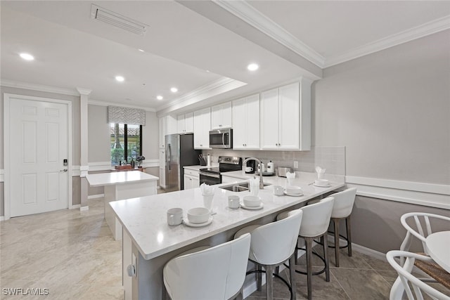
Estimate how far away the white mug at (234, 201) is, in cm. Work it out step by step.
Edge pixels: (233, 194), (233, 209)
Physical size ~ 11.8 cm
Size in pixels = 209 - 194 = 15 px
Focal length ~ 190 px
Depth = focal length * physical size / size in pixels = 190 * 11.8 / 15 = 149.5 cm
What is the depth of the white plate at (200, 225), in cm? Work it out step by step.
Edge pixels: (182, 222), (212, 221)
Physical size ~ 19.4 cm
Size in pixels = sqrt((212 - 182)**2 + (222 - 221)**2) = 30 px
Depth = focal length * physical size / size in pixels = 190 * 19.4 / 30 = 122.9 cm
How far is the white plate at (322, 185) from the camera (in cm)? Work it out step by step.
Edge pixels: (313, 185), (331, 185)
Physical size ~ 21.8 cm
Size in pixels = 331 - 313 = 18 px
Depth = focal length * physical size / size in pixels = 190 * 21.8 / 18 = 230.1 cm
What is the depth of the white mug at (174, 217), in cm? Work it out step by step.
Edge pixels: (175, 207), (175, 225)
Physical size ~ 11.9 cm
Size in pixels = 225 - 207 = 18 px
Depth = focal length * physical size / size in pixels = 190 * 11.9 / 18 = 125.6 cm
